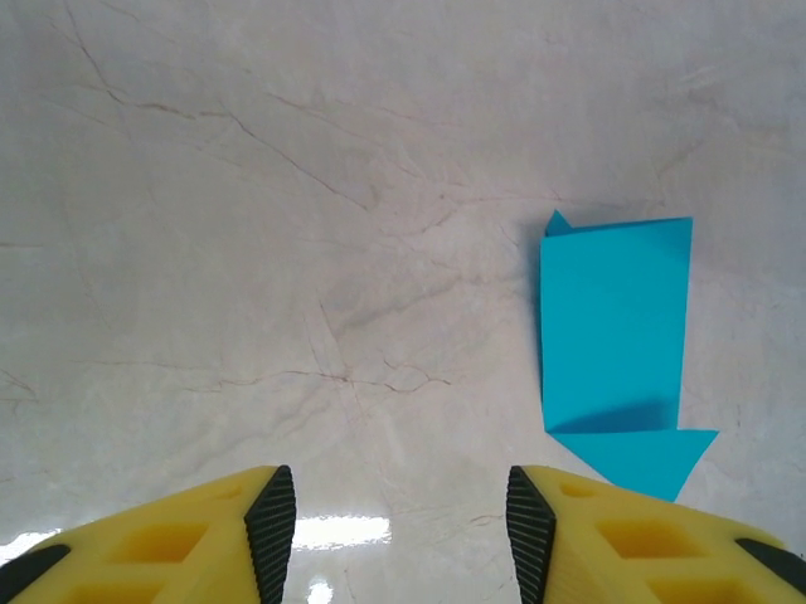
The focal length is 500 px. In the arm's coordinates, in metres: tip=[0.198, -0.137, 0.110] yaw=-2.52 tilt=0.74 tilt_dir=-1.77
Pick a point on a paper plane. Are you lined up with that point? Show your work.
Paper plane: pixel (615, 347)
Going straight down, the gripper lands at: (246, 412)
Error right in the image ≈ 0.190 m
Error up in the image ≈ 0.016 m
Image right, in the arm's axes = (cos(yaw), sin(yaw)) = (cos(-2.52), sin(-2.52)) = (-0.813, -0.582)
Image up, in the arm's axes = (-sin(yaw), cos(yaw)) = (0.582, -0.813)
Move = error right × image right + error up × image up = 0.190 × (-0.813, -0.582) + 0.016 × (0.582, -0.813) = (-0.145, -0.124) m
Target = tip + move = (0.198, -0.137) + (-0.145, -0.124) = (0.053, -0.261) m
Length of the move = √((-0.145)² + (-0.124)²) = 0.191 m
Lined up (within 0.02 m)? 0.191 ≥ 0.02, so no
